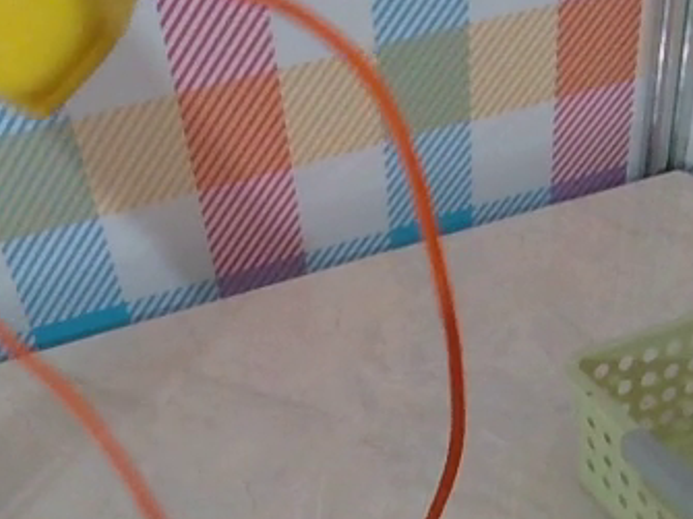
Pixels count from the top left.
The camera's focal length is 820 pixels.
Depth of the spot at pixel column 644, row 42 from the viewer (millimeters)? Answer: ~815 mm.
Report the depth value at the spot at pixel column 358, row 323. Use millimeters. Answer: ~636 mm.
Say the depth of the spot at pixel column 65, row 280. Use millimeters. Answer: ~701 mm.
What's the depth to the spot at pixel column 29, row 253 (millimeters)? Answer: ~680 mm.
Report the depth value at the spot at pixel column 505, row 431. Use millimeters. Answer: ~510 mm.
